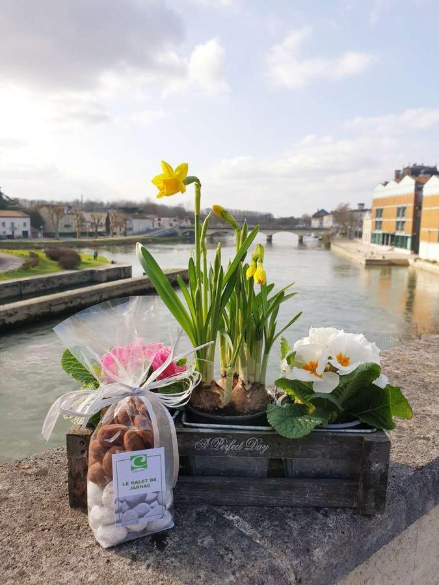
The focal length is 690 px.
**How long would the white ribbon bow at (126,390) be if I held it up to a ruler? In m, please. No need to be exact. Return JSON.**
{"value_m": 0.19}

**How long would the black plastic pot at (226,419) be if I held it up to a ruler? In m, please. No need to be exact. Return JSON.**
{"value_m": 0.09}

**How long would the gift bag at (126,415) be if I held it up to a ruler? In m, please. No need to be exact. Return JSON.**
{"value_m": 0.24}

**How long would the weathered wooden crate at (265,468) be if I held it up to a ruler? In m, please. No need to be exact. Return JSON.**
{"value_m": 0.33}

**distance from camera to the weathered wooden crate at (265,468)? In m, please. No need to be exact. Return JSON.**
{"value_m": 0.72}

